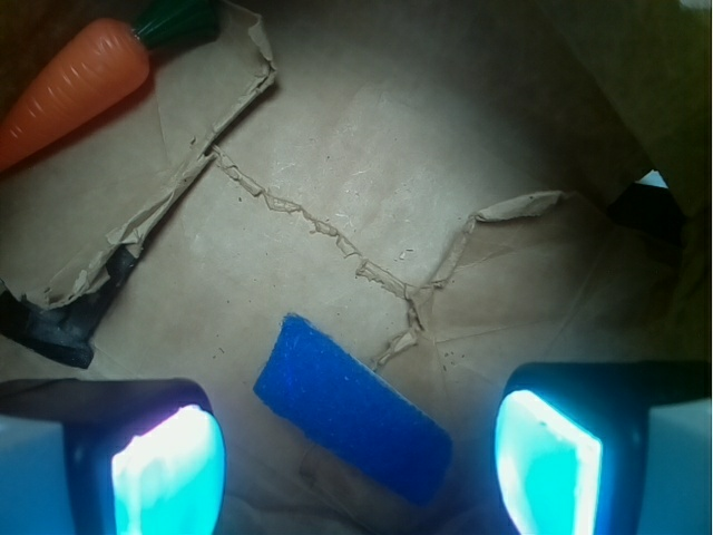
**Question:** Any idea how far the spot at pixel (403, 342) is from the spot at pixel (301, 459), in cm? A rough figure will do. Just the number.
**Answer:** 6

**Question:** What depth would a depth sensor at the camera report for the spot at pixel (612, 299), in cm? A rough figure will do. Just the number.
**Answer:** 13

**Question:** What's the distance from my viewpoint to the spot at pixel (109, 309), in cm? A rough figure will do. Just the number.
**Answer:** 15

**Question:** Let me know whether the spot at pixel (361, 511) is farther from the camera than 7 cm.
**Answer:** Yes

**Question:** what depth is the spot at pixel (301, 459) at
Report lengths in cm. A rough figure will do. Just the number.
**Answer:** 14

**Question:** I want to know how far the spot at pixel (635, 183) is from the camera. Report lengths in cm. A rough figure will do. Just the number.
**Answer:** 12

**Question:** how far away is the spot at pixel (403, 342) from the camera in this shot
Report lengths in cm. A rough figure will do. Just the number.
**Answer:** 14

